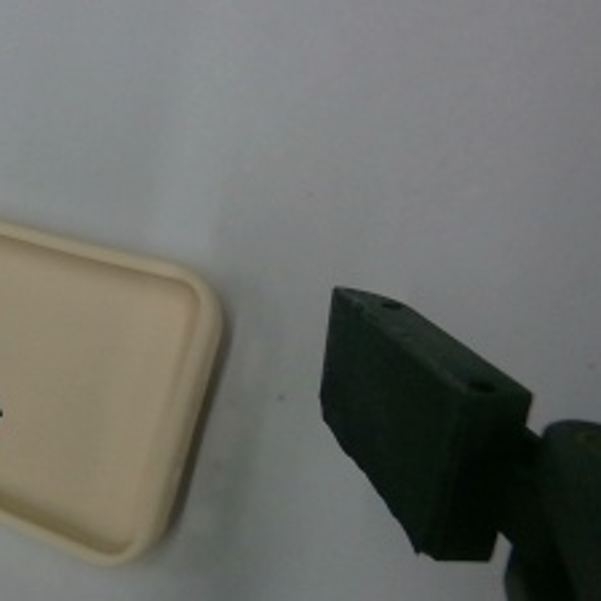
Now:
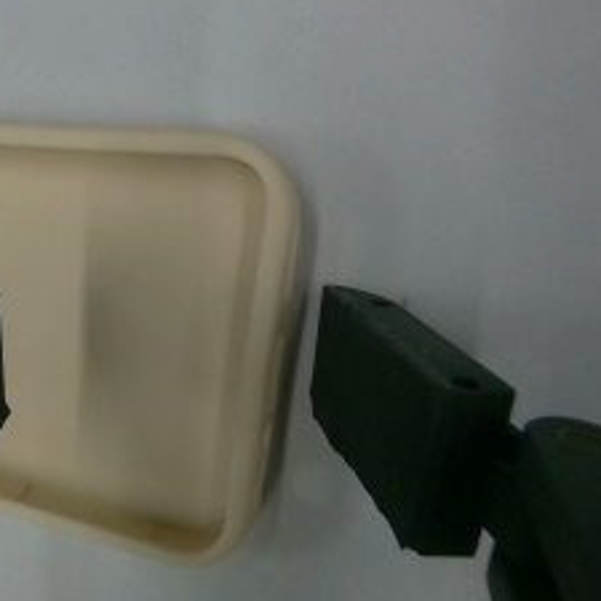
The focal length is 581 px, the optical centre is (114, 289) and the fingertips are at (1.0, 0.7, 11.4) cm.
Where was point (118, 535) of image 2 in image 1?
[58, 537]
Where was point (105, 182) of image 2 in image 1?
[98, 283]
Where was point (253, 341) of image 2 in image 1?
[176, 409]
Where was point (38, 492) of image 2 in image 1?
[3, 501]
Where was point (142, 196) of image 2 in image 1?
[120, 297]
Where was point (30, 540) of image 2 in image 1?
out of view
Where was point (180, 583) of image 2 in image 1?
[96, 585]
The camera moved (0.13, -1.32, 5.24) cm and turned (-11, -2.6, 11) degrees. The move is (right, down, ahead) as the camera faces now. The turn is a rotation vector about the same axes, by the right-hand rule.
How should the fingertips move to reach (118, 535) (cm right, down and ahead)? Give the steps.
Match in image 1: (58, 537)
Lens distortion: small
Corrected for the turn = (58, 537) rotated by (11, 2.6, -11) degrees = (122, 417)
Shift in y = 417 - 535 = -118 px
Pixels from centre = 417 - 289 = 128 px
Depth = (focal length * move down - pixels from centre * move ahead) / shift = (581 * (-1.32) - 128 * 5.24) / (-118) = (-766.92 - 670.72) / (-118) = -1437.64 / (-118) = 12.2 cm
Right of the camera = (x - centre x) * depth / focal length = (118 - 114) * 12.2 / 581 = 0.1 cm
Down from the camera = (y - centre y) * depth / focal length = (535 - 289) * 12.2 / 581 = 5.2 cm
Offset = (right, down, depth) - fingertips = (0.1, 5.2, 12.2) - (1.0, 0.7, 11.4) = (-0.9, 4.5, 0.8) cm
Is that point where the fingertips would close? no
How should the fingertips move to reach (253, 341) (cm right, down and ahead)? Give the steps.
Match in image 1: (176, 409)
Lens distortion: small
Corrected for the turn = (176, 409) rotated by (11, 2.6, -11) degrees = (212, 281)
Shift in y = 281 - 341 = -60 px
Pixels from centre = 281 - 289 = -8 px
Depth = (focal length * move down - pixels from centre * move ahead) / shift = (581 * (-1.32) - (-8) * 5.24) / (-60) = (-766.92 - (-41.92)) / (-60) = -725 / (-60) = 12.1 cm
Right of the camera = (x - centre x) * depth / focal length = (253 - 114) * 12.1 / 581 = 2.9 cm
Down from the camera = (y - centre y) * depth / focal length = (341 - 289) * 12.1 / 581 = 1.1 cm
Offset = (right, down, depth) - fingertips = (2.9, 1.1, 12.1) - (1.0, 0.7, 11.4) = (1.9, 0.4, 0.7) cm
Is that point where the fingertips would close? maybe
